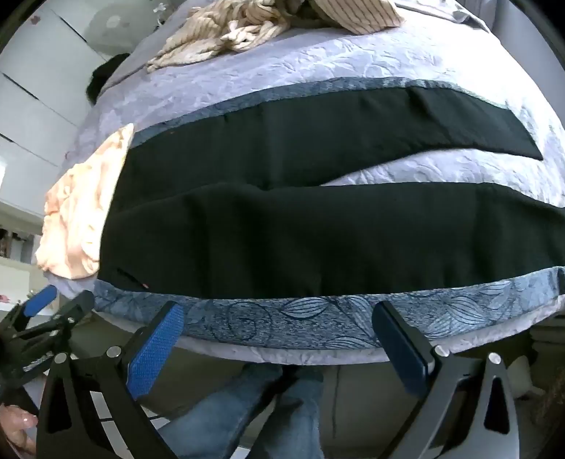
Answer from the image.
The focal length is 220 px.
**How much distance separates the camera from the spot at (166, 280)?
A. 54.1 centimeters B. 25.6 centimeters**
B

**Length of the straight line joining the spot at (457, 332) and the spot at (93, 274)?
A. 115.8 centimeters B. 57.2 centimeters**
B

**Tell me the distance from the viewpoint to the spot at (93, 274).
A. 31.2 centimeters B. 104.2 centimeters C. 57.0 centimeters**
A

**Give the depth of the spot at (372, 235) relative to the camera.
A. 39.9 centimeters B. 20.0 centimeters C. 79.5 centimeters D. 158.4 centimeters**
B

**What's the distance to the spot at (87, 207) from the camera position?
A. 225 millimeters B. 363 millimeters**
B

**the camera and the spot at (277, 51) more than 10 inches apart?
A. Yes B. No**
A

